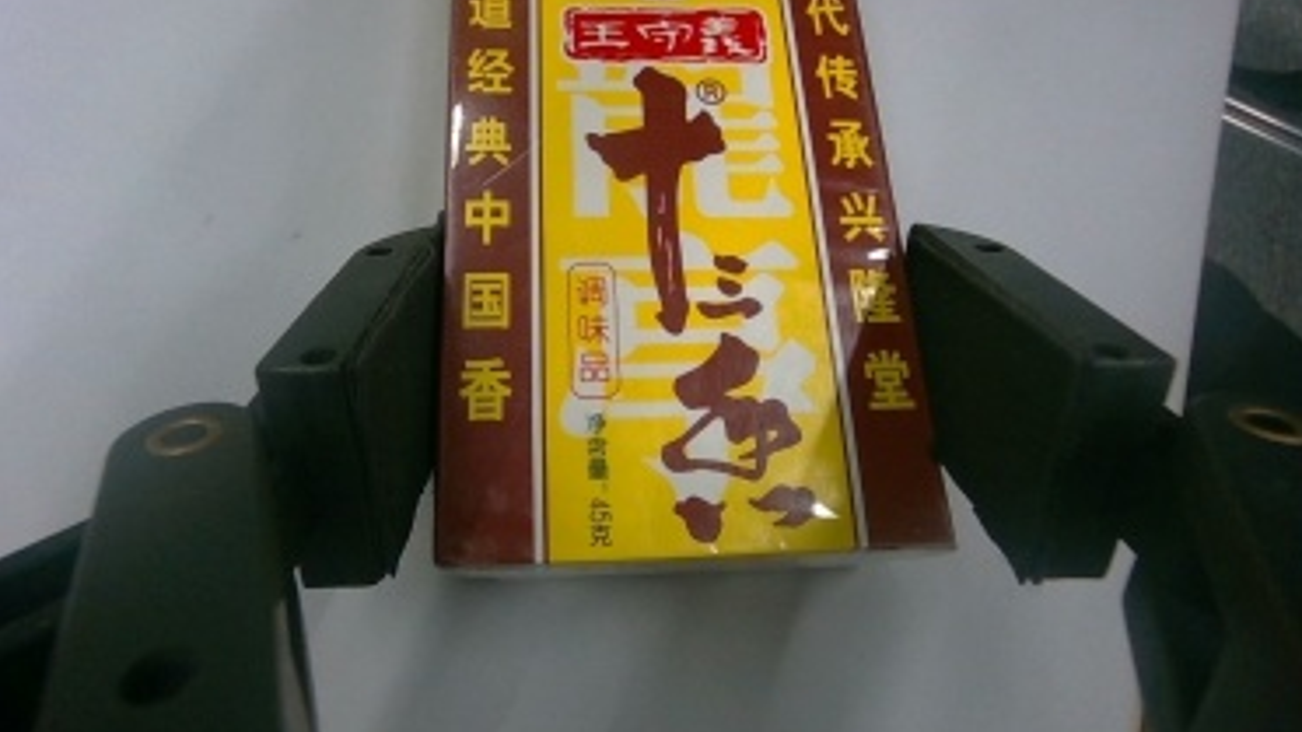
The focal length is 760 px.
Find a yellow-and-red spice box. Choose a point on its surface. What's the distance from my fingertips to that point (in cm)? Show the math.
Where the fingertips would meet: at (659, 289), depth ~ 10.8 cm
Yellow-and-red spice box: at (684, 418), depth ~ 8.3 cm
Forward = object depth - fingertip depth = 8.3 - 10.8 = -2.5 cm
Right of the fingertips ~ 0.2 cm
Down from the fingertips ~ 1.5 cm
Straight-line distance = sqrt(forward**2 + right**2 + down**2) = sqrt((-2.5)**2 + 0.2**2 + 1.5**2) = 2.9 cm
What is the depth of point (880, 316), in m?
0.088
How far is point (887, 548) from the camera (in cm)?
8.0
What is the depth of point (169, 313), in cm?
10.9
